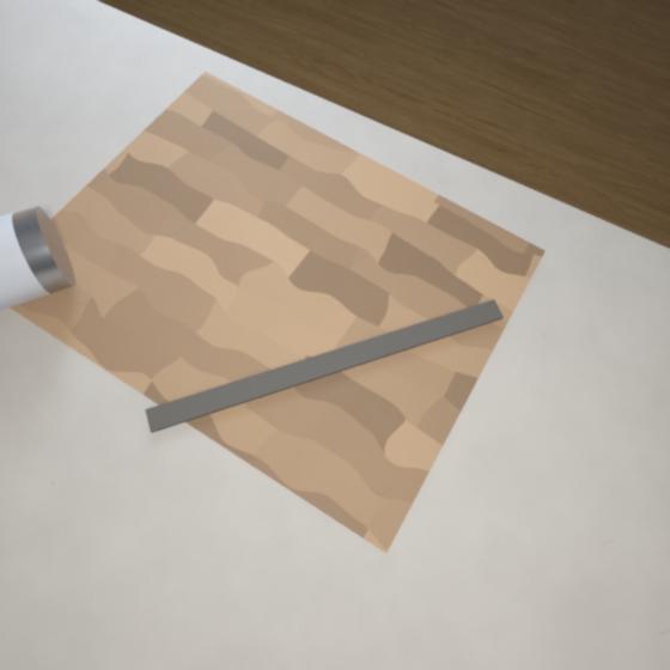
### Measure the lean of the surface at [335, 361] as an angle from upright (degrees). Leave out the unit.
90

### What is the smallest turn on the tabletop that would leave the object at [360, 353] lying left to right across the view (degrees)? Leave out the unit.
20

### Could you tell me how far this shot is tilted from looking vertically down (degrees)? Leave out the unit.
24

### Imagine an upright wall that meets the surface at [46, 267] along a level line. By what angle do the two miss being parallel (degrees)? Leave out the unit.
31

